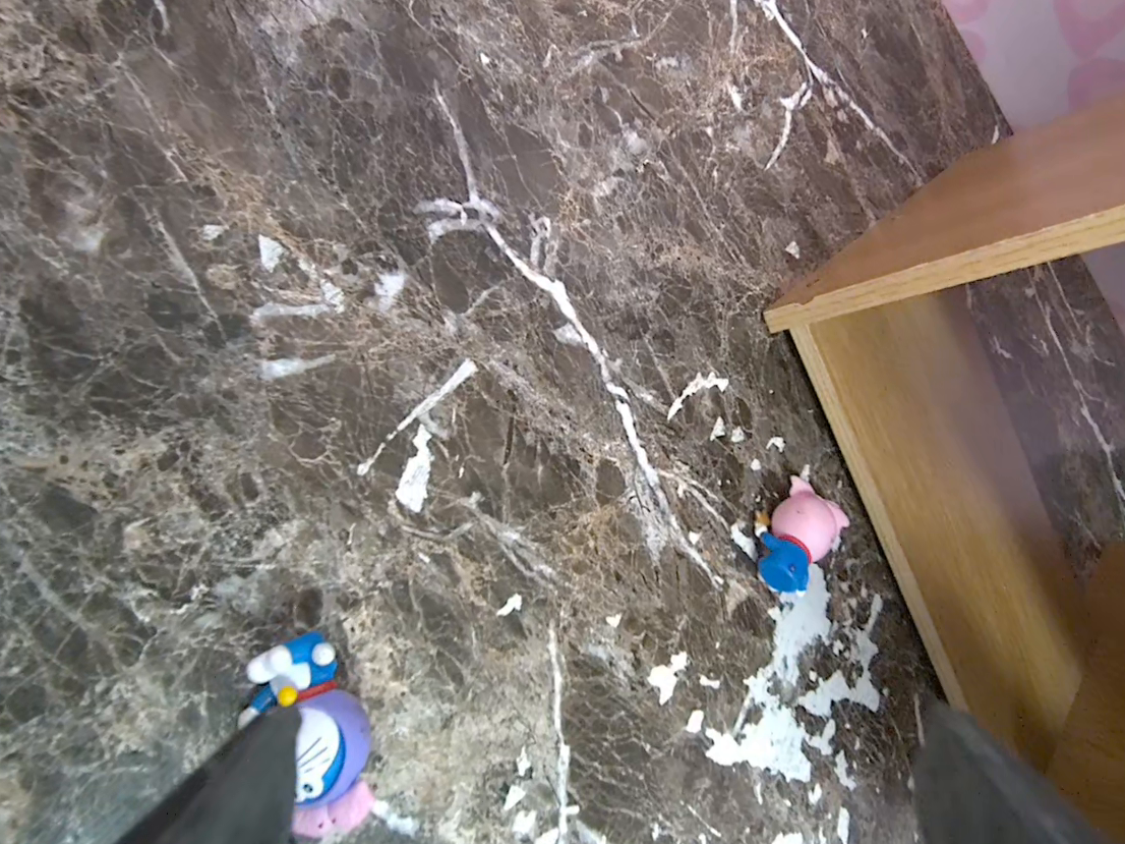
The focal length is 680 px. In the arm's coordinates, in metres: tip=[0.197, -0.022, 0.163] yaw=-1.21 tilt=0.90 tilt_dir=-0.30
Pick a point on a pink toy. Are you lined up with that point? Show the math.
Pink toy: at (802, 528)
Going straight down, the gripper lands at: (314, 615)
Gap right in the image ≈ 0.203 m
Gap up in the image ≈ 0.021 m
Image right, in the arm's axes = (cos(yaw), sin(yaw)) = (cos(-1.21), sin(-1.21)) = (0.353, -0.936)
Image up, in the arm's axes = (-sin(yaw), cos(yaw)) = (0.936, 0.353)
Move = gap right × image right + gap up × image up = 0.203 × (0.353, -0.936) + 0.021 × (0.936, 0.353) = (0.091, -0.183) m
Goal = tip + move = (0.197, -0.022) + (0.091, -0.183) = (0.288, -0.205) m
Length of the move = √(0.091² + (-0.183)²) = 0.204 m
Lined up (within 0.02 m)? 0.204 ≥ 0.02, so no
